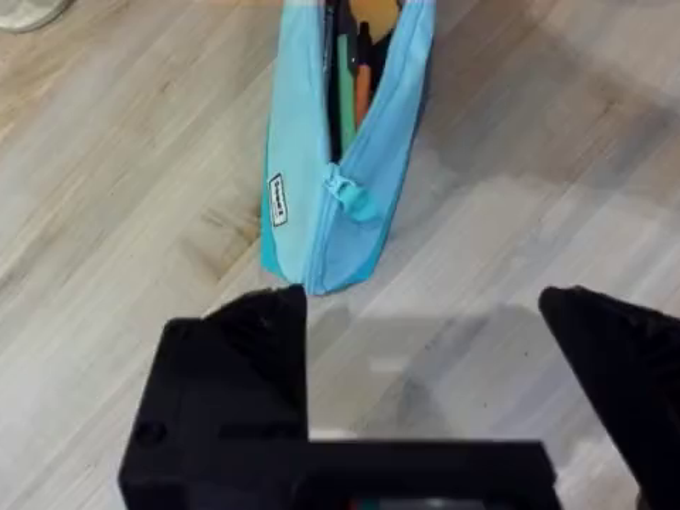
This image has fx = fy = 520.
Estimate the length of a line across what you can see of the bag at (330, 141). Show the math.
Actual size ≈ 9.2 cm
Edges: (268, 133), (409, 152)
Size in pixels = √((409 − 268)² + (152 − 133)²) = 142 px
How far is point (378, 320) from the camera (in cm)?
34.9
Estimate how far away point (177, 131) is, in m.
0.40
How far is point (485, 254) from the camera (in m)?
0.34
